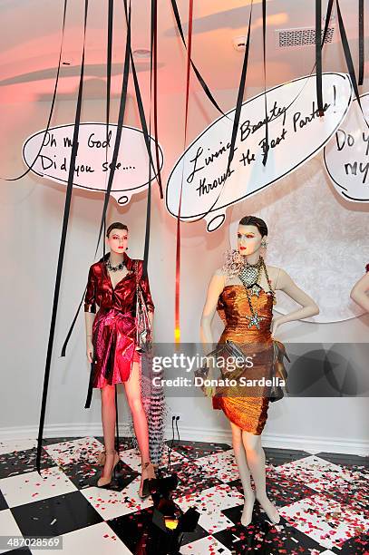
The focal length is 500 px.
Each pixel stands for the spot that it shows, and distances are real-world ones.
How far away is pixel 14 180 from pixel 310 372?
7.26ft

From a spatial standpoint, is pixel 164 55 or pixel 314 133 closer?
pixel 314 133

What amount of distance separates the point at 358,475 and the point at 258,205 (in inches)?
66.5

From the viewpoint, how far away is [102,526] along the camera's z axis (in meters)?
2.24

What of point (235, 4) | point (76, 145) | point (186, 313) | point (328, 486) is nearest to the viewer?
point (76, 145)

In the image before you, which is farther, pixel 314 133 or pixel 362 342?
pixel 362 342

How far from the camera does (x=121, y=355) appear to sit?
262 cm

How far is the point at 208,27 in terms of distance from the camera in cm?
239

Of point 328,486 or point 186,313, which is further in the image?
point 186,313

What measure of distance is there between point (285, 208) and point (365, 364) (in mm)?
1083

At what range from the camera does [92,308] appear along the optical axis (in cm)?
275

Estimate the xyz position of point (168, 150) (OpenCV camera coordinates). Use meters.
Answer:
(-0.11, -0.84, 3.29)

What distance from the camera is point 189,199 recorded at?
2.60 metres

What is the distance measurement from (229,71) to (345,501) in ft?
7.91

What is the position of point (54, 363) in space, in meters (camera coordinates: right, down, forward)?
(-0.90, 0.59, 3.45)

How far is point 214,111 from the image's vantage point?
10.5 ft

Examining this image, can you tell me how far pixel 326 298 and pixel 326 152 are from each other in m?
0.91

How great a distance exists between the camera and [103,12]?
226cm

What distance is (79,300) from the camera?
3451 millimetres

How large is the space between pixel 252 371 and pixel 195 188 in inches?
38.4

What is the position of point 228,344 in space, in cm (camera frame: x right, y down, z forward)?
(20, 30, 226)

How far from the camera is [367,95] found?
7.80 feet

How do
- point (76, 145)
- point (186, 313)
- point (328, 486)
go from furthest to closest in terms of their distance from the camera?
point (186, 313), point (328, 486), point (76, 145)
